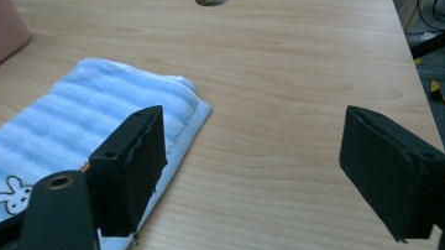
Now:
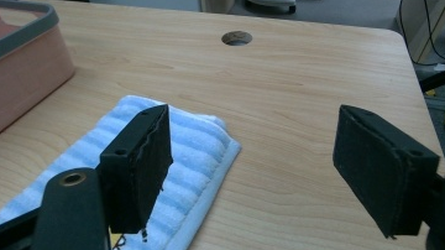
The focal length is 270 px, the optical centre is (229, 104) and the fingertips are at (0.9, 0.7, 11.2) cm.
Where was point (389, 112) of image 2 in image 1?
[375, 67]
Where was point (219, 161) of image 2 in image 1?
[185, 124]
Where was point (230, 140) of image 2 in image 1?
[199, 102]
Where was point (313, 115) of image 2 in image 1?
[292, 74]
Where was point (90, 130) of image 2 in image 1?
[41, 97]
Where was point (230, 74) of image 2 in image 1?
[203, 36]
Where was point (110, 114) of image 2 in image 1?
[65, 79]
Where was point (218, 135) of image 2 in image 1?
[184, 96]
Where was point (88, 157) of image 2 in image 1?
[36, 126]
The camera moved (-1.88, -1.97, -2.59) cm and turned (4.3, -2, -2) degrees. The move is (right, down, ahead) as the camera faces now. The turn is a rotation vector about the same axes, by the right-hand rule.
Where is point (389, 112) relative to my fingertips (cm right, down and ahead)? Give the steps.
Same point in image 1: (375, 67)
Lens distortion: small
With the camera's turn undone = (375, 67) rotated by (-4.3, 2, 2) degrees = (387, 92)
Shift in y = 92 - 112 = -20 px
Pixels from centre = 92 - 104 = -12 px
Depth = (focal length * move down - pixels from centre * move ahead) / shift = (270 * (-1.97) - (-12) * (-2.59)) / (-20) = (-531.9 - 31.08) / (-20) = -562.98 / (-20) = 28.1 cm
Right of the camera ~ 16.9 cm
Down from the camera ~ 0.7 cm
From the fingertips = (right, down, depth) - fingertips = (16.9, 0.7, 28.1) - (0.9, 0.7, 11.2) = (16.0, 0.0, 16.9) cm
Would the fingertips close on that exact spot? no
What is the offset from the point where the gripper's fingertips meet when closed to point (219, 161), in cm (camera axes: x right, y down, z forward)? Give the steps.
Same point in image 1: (185, 124)
Lens distortion: small
With the camera's turn undone = (185, 124) rotated by (-4.3, 2, 2) degrees = (193, 143)
Shift in x = 193 - 219 = -26 px
Pixels from centre = 193 - 229 = -36 px
Depth = (focal length * move right - pixels from centre * move ahead) / shift = (270 * (-1.88) - (-36) * (-2.59)) / (-26) = (-507.6 - 93.24) / (-26) = -600.84 / (-26) = 23.1 cm
Right of the camera = (x - centre x) * depth / focal length = (219 - 229) * 23.1 / 270 = -0.9 cm
Down from the camera = (y - centre y) * depth / focal length = (161 - 104) * 23.1 / 270 = 4.9 cm
From the fingertips = (right, down, depth) - fingertips = (-0.9, 4.9, 23.1) - (0.9, 0.7, 11.2) = (-1.8, 4.2, 11.9) cm
Would the fingertips close on that exact spot? no
